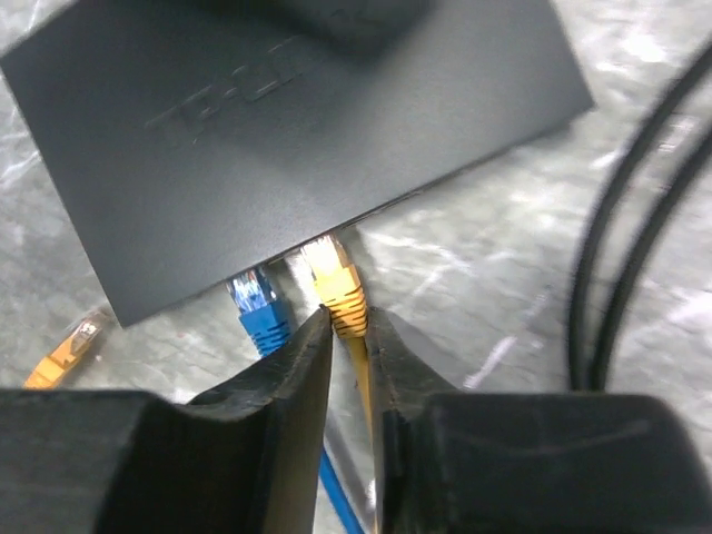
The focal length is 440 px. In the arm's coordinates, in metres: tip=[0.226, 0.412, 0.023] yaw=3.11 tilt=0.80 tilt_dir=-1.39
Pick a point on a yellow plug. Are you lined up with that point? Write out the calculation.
Yellow plug: at (339, 292)
Spot straight below the gripper: (348, 318)
Error right in the picture ≈ 0.000 m
Error up in the picture ≈ 0.011 m
Picture right, in the arm's axes = (cos(yaw), sin(yaw)) = (cos(3.11), sin(3.11)) = (-1.000, 0.032)
Picture up, in the arm's axes = (-sin(yaw), cos(yaw)) = (-0.032, -1.000)
Move = error right × picture right + error up × picture up = 0.000 × (-1.000, 0.032) + 0.011 × (-0.032, -1.000) = (0.000, -0.011) m
Target = tip + move = (0.226, 0.412) + (0.000, -0.011) = (0.226, 0.401) m
Length of the move = √(0.000² + (-0.011)²) = 0.011 m
Lined up (within 0.02 m)? 0.011 < 0.02, so yes
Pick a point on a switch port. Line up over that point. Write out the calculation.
Switch port: at (323, 240)
Spot straight below the gripper: (348, 318)
Error right in the picture ≈ -0.006 m
Error up in the picture ≈ 0.027 m
Picture right, in the arm's axes = (cos(yaw), sin(yaw)) = (cos(3.11), sin(3.11)) = (-1.000, 0.032)
Picture up, in the arm's axes = (-sin(yaw), cos(yaw)) = (-0.032, -1.000)
Move = error right × picture right + error up × picture up = -0.006 × (-1.000, 0.032) + 0.027 × (-0.032, -1.000) = (0.005, -0.027) m
Target = tip + move = (0.226, 0.412) + (0.005, -0.027) = (0.231, 0.385) m
Length of the move = √(0.005² + (-0.027)²) = 0.027 m
Lined up before the move (within 0.02 m)? 0.027 ≥ 0.02, so no
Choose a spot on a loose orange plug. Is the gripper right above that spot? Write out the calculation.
Loose orange plug: at (67, 350)
Spot straight below the gripper: (348, 318)
Error right in the picture ≈ -0.115 m
Error up in the picture ≈ -0.017 m
Picture right, in the arm's axes = (cos(yaw), sin(yaw)) = (cos(3.11), sin(3.11)) = (-1.000, 0.032)
Picture up, in the arm's axes = (-sin(yaw), cos(yaw)) = (-0.032, -1.000)
Move = error right × picture right + error up × picture up = -0.115 × (-1.000, 0.032) + (-0.017) × (-0.032, -1.000) = (0.116, 0.013) m
Target = tip + move = (0.226, 0.412) + (0.116, 0.013) = (0.342, 0.425) m
Length of the move = √(0.116² + 0.013²) = 0.117 m
Lined up (within 0.02 m)? 0.117 ≥ 0.02, so no
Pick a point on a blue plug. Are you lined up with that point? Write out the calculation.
Blue plug: at (258, 306)
Spot straight below the gripper: (348, 318)
Error right in the picture ≈ -0.028 m
Error up in the picture ≈ 0.005 m
Picture right, in the arm's axes = (cos(yaw), sin(yaw)) = (cos(3.11), sin(3.11)) = (-1.000, 0.032)
Picture up, in the arm's axes = (-sin(yaw), cos(yaw)) = (-0.032, -1.000)
Move = error right × picture right + error up × picture up = -0.028 × (-1.000, 0.032) + 0.005 × (-0.032, -1.000) = (0.028, -0.006) m
Target = tip + move = (0.226, 0.412) + (0.028, -0.006) = (0.254, 0.406) m
Length of the move = √(0.028² + (-0.006)²) = 0.029 m
Lined up (within 0.02 m)? 0.029 ≥ 0.02, so no
